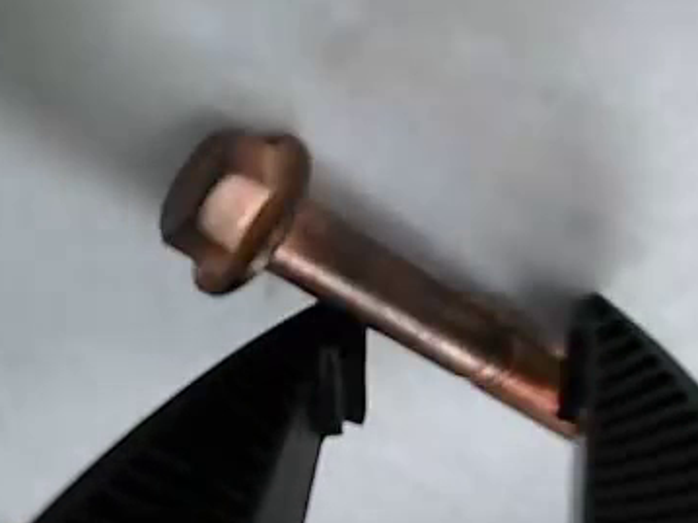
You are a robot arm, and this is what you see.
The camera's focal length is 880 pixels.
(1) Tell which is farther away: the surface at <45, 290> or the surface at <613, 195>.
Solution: The surface at <45, 290>
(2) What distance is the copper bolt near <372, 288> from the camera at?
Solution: 120 millimetres
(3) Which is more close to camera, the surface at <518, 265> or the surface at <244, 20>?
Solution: The surface at <244, 20>
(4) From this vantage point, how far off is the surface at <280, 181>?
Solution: 109 millimetres
